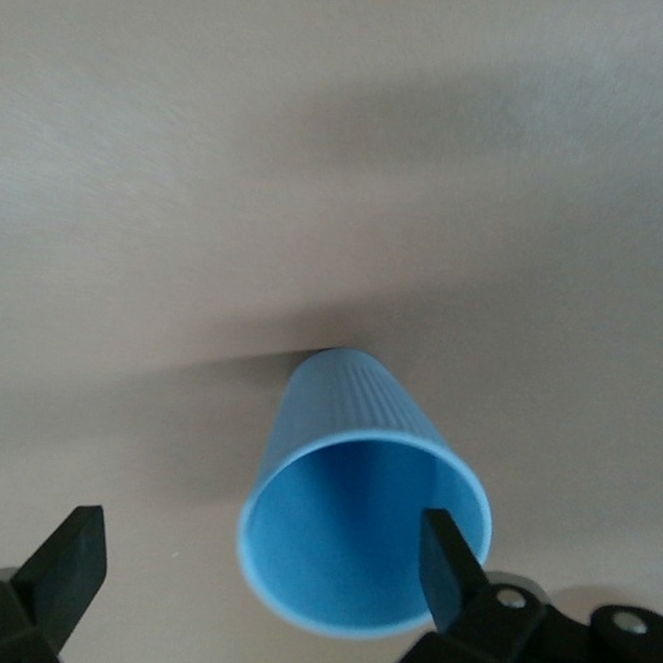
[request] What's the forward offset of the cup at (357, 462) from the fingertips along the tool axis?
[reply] roughly 103 millimeters
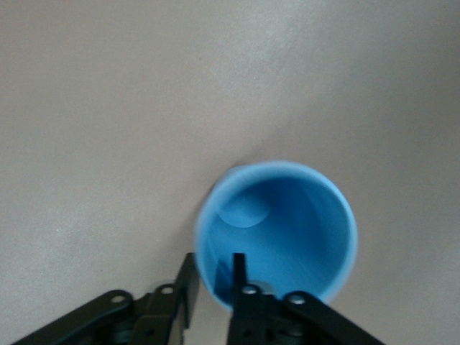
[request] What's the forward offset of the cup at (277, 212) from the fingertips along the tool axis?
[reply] roughly 64 millimeters
